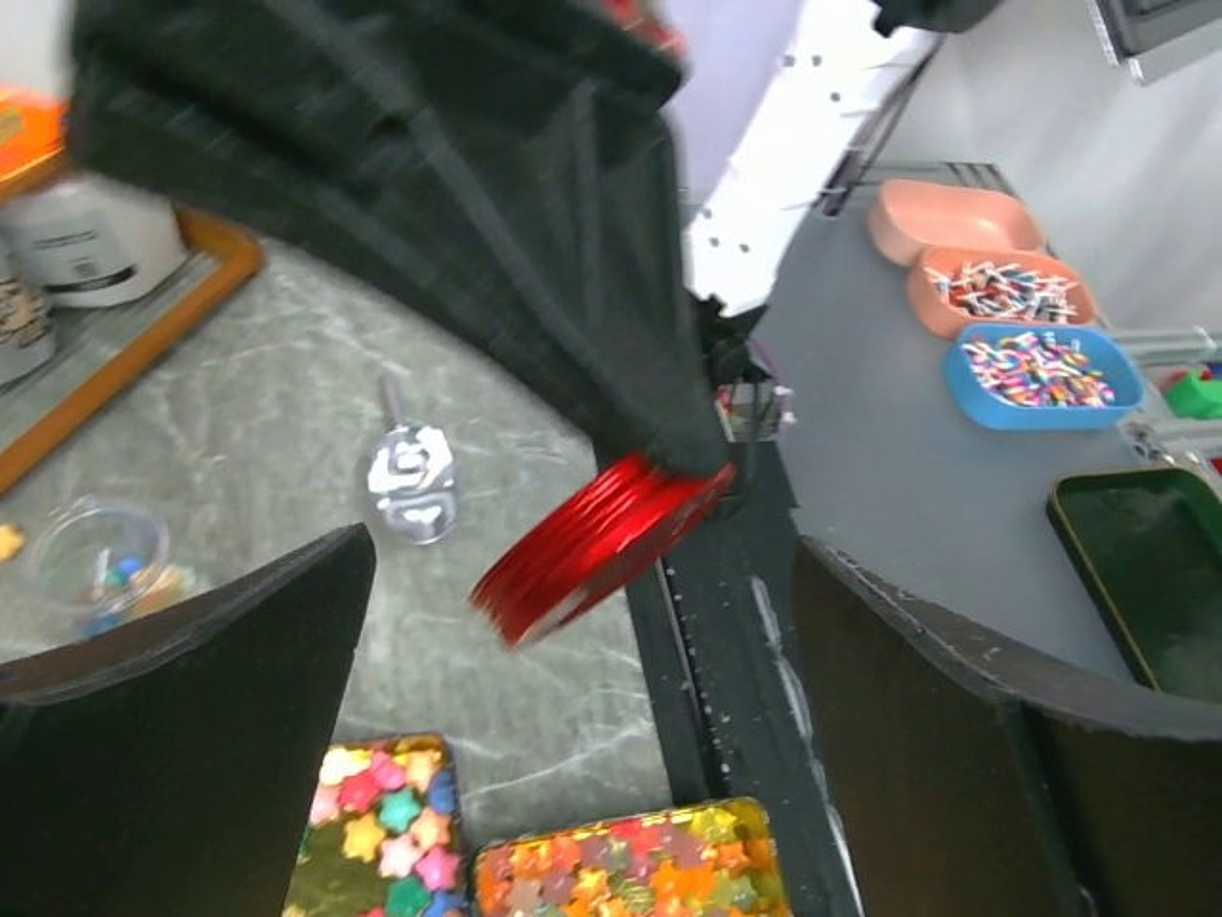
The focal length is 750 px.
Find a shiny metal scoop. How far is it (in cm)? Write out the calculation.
Location: (409, 482)
Edges: (371, 458), (453, 458)
Span in the image = 453 - 371 = 82 px
True span ≈ 6.0 cm
Distance = focal length * true span / span in the image = 750 * 6.0 / 82 = 54.9 cm
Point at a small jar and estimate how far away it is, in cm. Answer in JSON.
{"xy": [111, 543], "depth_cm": 49.7}
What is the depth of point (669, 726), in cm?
50.4
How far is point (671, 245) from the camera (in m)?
0.154
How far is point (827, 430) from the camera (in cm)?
66.1
